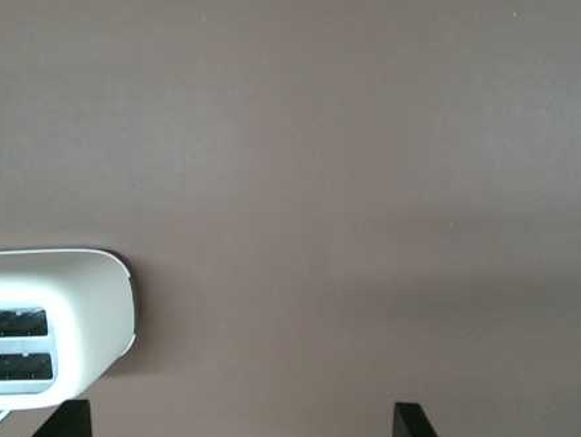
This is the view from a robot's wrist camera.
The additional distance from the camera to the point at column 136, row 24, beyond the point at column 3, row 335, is 12 cm.
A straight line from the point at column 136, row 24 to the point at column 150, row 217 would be 22 cm long.
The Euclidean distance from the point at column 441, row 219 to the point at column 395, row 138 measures 11 cm.
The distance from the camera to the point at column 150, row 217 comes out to 60 cm.
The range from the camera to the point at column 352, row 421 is 62 cm.
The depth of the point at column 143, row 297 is 61 cm.
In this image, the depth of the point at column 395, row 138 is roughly 59 cm.
